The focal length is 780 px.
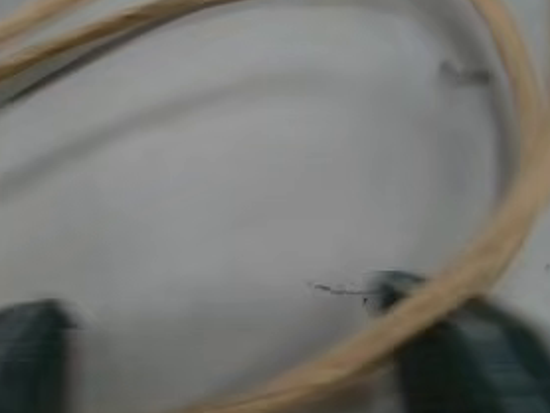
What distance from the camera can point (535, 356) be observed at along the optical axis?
84 mm

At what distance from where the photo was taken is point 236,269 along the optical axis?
0.114 meters

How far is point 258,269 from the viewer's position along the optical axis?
0.113 meters

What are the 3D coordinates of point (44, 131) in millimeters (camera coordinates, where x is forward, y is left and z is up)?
(134, 40, 13)

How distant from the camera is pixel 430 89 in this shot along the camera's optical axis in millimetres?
119

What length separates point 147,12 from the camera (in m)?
0.140

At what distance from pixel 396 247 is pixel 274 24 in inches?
1.81

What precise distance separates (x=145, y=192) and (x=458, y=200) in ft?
0.154

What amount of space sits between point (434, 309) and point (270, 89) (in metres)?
0.046

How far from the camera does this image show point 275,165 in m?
0.121

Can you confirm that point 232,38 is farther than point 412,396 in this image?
Yes

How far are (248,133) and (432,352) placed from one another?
4.8cm

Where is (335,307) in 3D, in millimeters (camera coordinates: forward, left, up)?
(106, -8, -13)

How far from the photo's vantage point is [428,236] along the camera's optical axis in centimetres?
10.7

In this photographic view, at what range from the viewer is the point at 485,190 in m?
0.109

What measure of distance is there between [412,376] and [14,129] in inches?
3.19

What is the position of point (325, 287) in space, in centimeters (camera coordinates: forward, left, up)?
(10.8, -0.7, -1.1)

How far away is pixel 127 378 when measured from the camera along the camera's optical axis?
0.355 feet
